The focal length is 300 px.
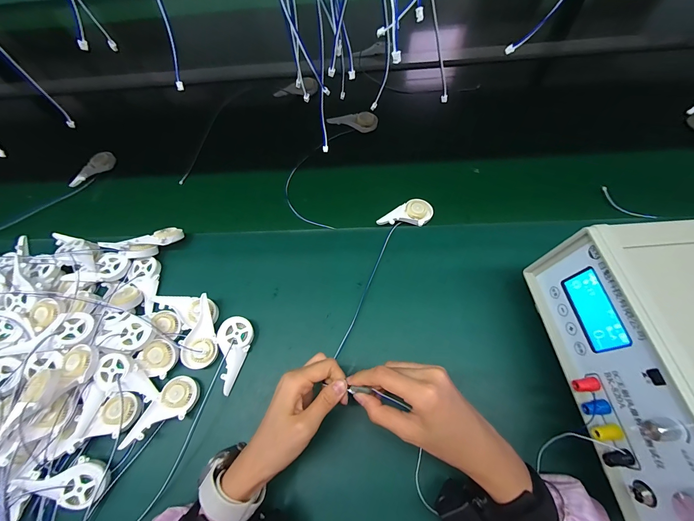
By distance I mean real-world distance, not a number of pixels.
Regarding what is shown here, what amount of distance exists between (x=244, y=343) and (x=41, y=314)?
27.1 centimetres

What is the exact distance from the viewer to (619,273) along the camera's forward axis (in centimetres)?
25.5

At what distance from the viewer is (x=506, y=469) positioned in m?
0.25

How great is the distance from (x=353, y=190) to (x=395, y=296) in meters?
0.21

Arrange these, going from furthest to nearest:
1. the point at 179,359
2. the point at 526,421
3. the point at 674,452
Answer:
the point at 179,359 > the point at 526,421 > the point at 674,452

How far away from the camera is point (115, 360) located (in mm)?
374

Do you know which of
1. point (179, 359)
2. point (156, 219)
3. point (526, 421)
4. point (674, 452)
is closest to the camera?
point (674, 452)

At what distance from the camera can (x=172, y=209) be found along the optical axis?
66.2 cm

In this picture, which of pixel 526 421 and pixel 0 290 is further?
pixel 0 290

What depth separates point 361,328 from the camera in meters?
0.40

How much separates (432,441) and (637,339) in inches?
7.50

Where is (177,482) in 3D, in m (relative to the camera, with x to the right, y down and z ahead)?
(-0.196, 0.256, 0.346)

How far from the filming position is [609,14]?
3.060ft

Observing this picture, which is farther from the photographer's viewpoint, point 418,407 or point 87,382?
point 87,382

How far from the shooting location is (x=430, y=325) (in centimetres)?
40.4

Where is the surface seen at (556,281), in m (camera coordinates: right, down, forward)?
(0.229, 0.023, 0.326)

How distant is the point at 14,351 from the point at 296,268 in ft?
1.17

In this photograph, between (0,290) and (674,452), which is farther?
(0,290)

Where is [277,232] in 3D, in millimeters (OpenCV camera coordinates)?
(-111, -45, 475)

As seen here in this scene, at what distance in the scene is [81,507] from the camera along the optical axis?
0.33 m

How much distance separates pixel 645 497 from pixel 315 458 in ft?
0.99

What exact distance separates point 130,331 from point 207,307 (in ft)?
0.31

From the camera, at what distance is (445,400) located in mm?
247
